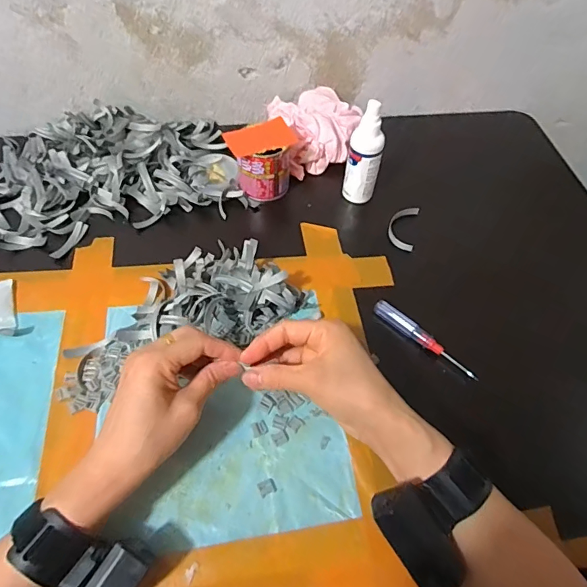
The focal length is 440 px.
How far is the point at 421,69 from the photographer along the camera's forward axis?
0.637 metres

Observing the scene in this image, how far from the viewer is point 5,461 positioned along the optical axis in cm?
37.3

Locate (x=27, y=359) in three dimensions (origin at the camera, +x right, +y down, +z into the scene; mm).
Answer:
(-259, 64, 431)

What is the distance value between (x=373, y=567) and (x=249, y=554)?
3.80 inches

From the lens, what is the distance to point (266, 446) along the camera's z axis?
0.392 metres

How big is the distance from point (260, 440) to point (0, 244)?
373 mm

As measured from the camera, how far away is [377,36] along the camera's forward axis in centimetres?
59.0

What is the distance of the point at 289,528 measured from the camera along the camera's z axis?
355 millimetres

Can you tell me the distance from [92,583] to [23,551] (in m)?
0.049

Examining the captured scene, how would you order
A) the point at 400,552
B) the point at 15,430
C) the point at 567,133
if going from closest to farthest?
the point at 400,552 → the point at 15,430 → the point at 567,133

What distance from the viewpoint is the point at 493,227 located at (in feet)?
2.101

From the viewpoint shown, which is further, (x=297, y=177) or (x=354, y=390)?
(x=297, y=177)

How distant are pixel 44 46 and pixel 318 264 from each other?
43.1cm

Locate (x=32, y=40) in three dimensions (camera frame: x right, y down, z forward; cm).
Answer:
(-31.6, -30.7, 53.8)

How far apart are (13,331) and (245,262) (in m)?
0.242

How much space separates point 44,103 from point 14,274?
261mm

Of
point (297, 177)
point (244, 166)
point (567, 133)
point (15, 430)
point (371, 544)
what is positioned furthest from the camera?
point (567, 133)

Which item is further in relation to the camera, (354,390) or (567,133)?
(567,133)

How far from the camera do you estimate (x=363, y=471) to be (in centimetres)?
38.3

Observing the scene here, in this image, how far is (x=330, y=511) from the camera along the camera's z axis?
36.5 centimetres

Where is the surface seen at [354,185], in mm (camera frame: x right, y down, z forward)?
(76, -134, 549)

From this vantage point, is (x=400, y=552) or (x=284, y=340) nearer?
(x=400, y=552)

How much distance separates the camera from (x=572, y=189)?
1.946 feet
